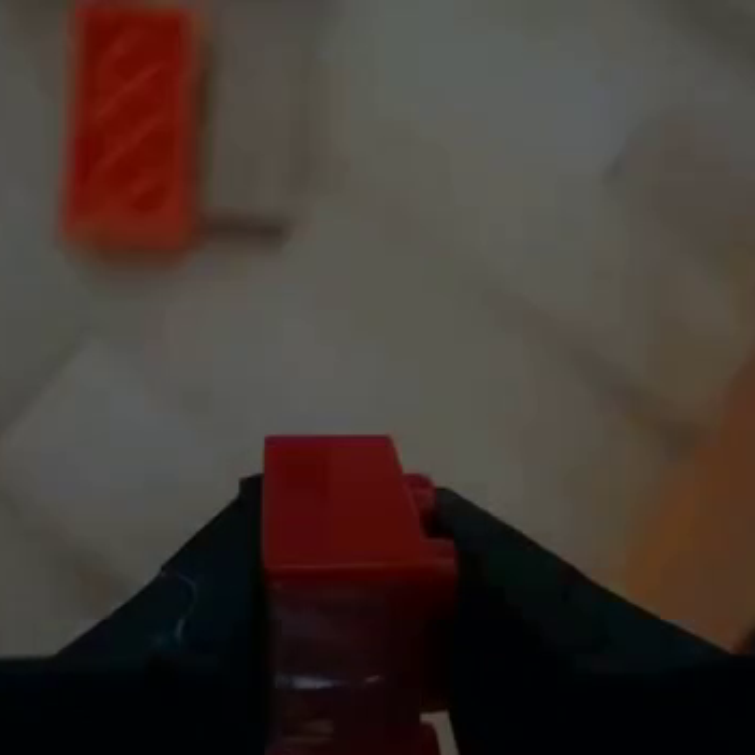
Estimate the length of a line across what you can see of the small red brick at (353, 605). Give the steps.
True size: about 2.1 cm
Endpoints: (267, 605), (450, 605)
Size in pixels = 450 - 267 = 183 px
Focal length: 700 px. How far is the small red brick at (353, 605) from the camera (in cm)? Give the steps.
Depth = focal length * true size / size in pixels = 700 * 2.1 / 183 = 8.0 cm
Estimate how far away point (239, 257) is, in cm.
20.2
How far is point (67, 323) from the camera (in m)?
0.193
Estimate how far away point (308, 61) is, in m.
0.214
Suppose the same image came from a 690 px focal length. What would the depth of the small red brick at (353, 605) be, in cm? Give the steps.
Depth = focal length * true size / size in pixels = 690 * 2.1 / 183 = 7.9 cm
